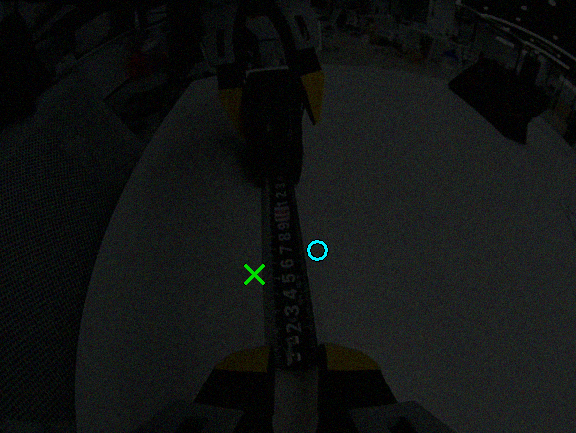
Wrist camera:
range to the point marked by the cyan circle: 161mm.
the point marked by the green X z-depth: 152mm.
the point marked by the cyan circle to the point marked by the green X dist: 45mm.
